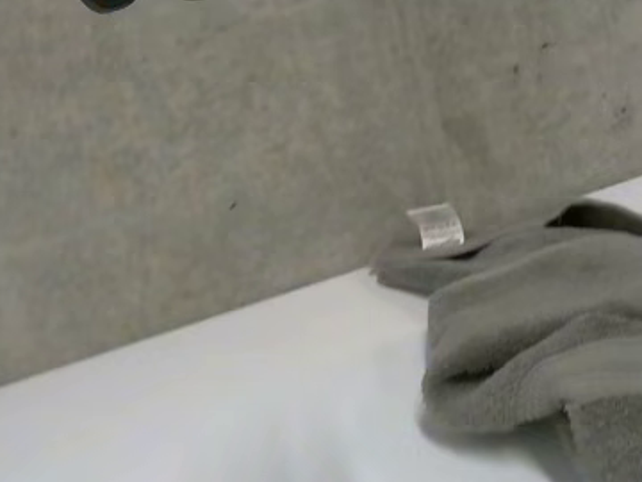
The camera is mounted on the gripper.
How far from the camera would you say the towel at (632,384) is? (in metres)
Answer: Around 0.349 m
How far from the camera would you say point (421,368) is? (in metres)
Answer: Around 0.515 m
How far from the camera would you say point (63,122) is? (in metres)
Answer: Around 0.639 m
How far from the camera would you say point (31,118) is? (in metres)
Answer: Around 0.635 m
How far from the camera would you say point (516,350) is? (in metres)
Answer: Around 0.407 m
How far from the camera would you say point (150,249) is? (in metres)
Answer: Around 0.685 m
